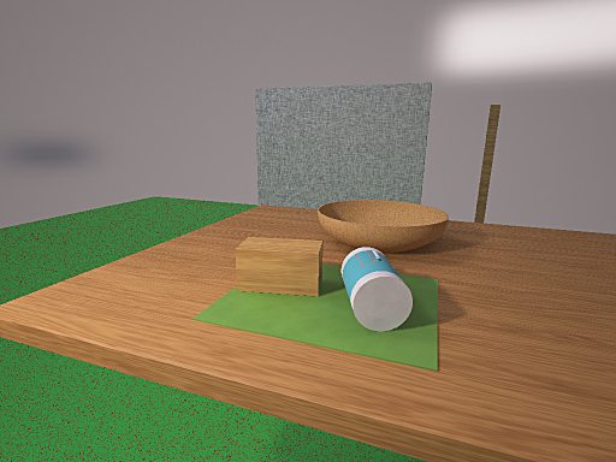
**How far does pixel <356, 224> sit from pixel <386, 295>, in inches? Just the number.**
9

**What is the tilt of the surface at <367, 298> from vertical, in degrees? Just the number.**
0

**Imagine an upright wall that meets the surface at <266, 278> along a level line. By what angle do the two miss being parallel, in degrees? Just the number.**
0

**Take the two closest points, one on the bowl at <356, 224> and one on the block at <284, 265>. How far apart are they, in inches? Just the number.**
4

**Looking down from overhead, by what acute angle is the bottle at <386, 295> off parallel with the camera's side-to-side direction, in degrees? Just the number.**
88

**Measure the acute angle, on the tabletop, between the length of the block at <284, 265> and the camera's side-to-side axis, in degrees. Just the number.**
8

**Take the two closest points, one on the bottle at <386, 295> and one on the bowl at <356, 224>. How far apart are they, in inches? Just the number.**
3

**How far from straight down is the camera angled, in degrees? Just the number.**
75

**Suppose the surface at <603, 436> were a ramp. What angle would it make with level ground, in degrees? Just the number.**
0

